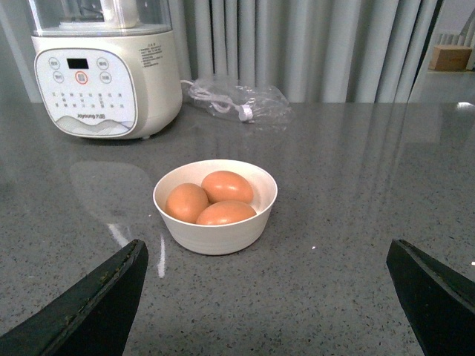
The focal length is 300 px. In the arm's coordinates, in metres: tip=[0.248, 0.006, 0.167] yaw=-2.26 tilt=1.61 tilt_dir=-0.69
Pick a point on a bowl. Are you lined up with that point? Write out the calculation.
Bowl: pixel (226, 239)
Going straight down, the gripper lands: below the picture
Gap right in the picture: about -0.021 m
Gap up in the picture: about 0.123 m
Picture right, in the arm's axes = (cos(yaw), sin(yaw)) = (cos(-2.26), sin(-2.26)) = (-0.636, -0.772)
Picture up, in the arm's axes = (-sin(yaw), cos(yaw)) = (0.772, -0.636)
Move = gap right * picture right + gap up * picture up = -0.021 * (-0.636, -0.772) + 0.123 * (0.772, -0.636) = (0.108, -0.062) m
New position = tip + move = (0.248, 0.006) + (0.108, -0.062) = (0.356, -0.056) m
Distance to move = sqrt(0.108^2 + (-0.062)^2) = 0.125 m
Lined up (within 0.02 m)? 0.125 >= 0.02, so no
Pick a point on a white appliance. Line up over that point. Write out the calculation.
White appliance: pixel (106, 66)
Going straight down, the gripper lands: below the picture
Gap right in the picture: about -0.196 m
Gap up in the picture: about 0.366 m
Picture right, in the arm's axes = (cos(yaw), sin(yaw)) = (cos(-2.26), sin(-2.26)) = (-0.636, -0.772)
Picture up, in the arm's axes = (-sin(yaw), cos(yaw)) = (0.772, -0.636)
Move = gap right * picture right + gap up * picture up = -0.196 * (-0.636, -0.772) + 0.366 * (0.772, -0.636) = (0.407, -0.081) m
New position = tip + move = (0.248, 0.006) + (0.407, -0.081) = (0.655, -0.075) m
Distance to move = sqrt(0.407^2 + (-0.081)^2) = 0.415 m
Lined up before moving (within 0.02 m)? 0.415 >= 0.02, so no
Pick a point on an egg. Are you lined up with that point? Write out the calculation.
Egg: pixel (228, 211)
Going straight down, the gripper lands: below the picture
Gap right in the picture: about -0.019 m
Gap up in the picture: about 0.140 m
Picture right, in the arm's axes = (cos(yaw), sin(yaw)) = (cos(-2.26), sin(-2.26)) = (-0.636, -0.772)
Picture up, in the arm's axes = (-sin(yaw), cos(yaw)) = (0.772, -0.636)
Move = gap right * picture right + gap up * picture up = -0.019 * (-0.636, -0.772) + 0.140 * (0.772, -0.636) = (0.120, -0.074) m
New position = tip + move = (0.248, 0.006) + (0.120, -0.074) = (0.368, -0.068) m
Distance to move = sqrt(0.120^2 + (-0.074)^2) = 0.141 m
Lined up (within 0.02 m)? 0.141 >= 0.02, so no
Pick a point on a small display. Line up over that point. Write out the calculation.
Small display: pixel (75, 63)
Going straight down, the gripper lands: below the picture
Gap right in the picture: about -0.241 m
Gap up in the picture: about 0.370 m
Picture right, in the arm's axes = (cos(yaw), sin(yaw)) = (cos(-2.26), sin(-2.26)) = (-0.636, -0.772)
Picture up, in the arm's axes = (-sin(yaw), cos(yaw)) = (0.772, -0.636)
Move = gap right * picture right + gap up * picture up = -0.241 * (-0.636, -0.772) + 0.370 * (0.772, -0.636) = (0.439, -0.049) m
New position = tip + move = (0.248, 0.006) + (0.439, -0.049) = (0.687, -0.043) m
Distance to move = sqrt(0.439^2 + (-0.049)^2) = 0.442 m
Lined up before moving (within 0.02 m)? 0.442 >= 0.02, so no
